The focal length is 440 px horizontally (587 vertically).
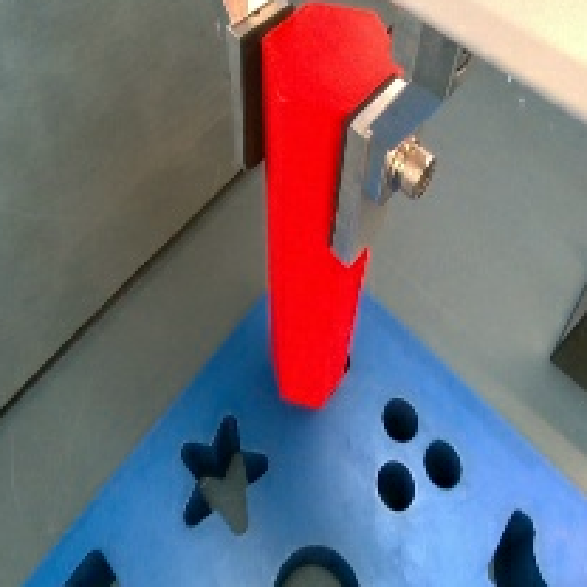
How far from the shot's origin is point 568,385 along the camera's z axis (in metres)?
0.309

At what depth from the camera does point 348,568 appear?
0.218 meters

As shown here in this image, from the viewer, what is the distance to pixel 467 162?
0.395 m

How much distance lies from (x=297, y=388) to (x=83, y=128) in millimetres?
214

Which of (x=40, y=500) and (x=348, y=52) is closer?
(x=348, y=52)

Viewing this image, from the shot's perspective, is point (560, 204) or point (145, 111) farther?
point (560, 204)

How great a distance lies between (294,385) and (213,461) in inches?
2.65

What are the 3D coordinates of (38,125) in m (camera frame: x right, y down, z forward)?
(-0.173, -0.086, 0.289)

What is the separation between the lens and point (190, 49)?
0.352 metres

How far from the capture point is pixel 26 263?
0.293m

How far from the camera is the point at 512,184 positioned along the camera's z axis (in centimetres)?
38.4

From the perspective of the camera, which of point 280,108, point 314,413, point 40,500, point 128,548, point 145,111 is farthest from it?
point 145,111

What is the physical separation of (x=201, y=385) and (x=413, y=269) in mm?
181

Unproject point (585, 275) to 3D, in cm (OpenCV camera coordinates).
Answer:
(22.5, -1.1, 34.7)

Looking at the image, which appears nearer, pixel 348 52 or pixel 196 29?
pixel 348 52

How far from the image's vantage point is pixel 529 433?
11.57 inches

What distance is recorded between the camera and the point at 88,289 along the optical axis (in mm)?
319

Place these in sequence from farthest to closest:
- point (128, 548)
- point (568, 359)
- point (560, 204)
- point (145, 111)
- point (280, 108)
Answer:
point (560, 204) > point (145, 111) > point (568, 359) > point (128, 548) > point (280, 108)

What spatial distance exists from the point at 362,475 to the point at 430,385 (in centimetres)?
5.6

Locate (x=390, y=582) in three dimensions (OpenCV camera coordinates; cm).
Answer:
(4.6, 10.2, 21.2)

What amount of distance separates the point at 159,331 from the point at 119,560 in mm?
133

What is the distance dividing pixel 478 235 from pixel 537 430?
0.122m

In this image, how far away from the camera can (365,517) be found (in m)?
0.224
